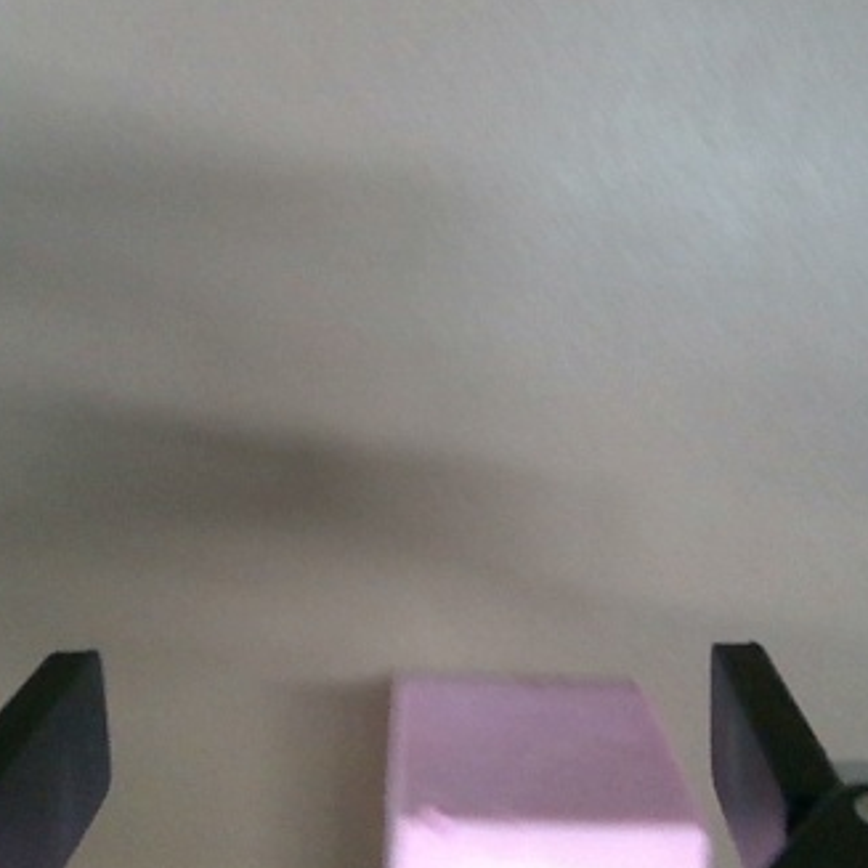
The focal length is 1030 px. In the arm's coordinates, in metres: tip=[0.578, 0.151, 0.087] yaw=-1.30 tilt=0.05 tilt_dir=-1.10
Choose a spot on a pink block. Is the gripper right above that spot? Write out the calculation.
Pink block: pixel (540, 800)
Going straight down, the gripper lands at: (413, 488)
Offset right in the picture ≈ 0.026 m
Offset up in the picture ≈ -0.059 m
Picture right, in the arm's axes = (cos(yaw), sin(yaw)) = (cos(-1.30), sin(-1.30)) = (0.267, -0.964)
Picture up, in the arm's axes = (-sin(yaw), cos(yaw)) = (0.964, 0.267)
Move = offset right × picture right + offset up × picture up = 0.026 × (0.267, -0.964) + (-0.059) × (0.964, 0.267) = (-0.050, -0.041) m
Target = tip + move = (0.578, 0.151) + (-0.050, -0.041) = (0.528, 0.110) m
Length of the move = √((-0.050)² + (-0.041)²) = 0.065 m
Lined up (within 0.02 m)? 0.065 ≥ 0.02, so no
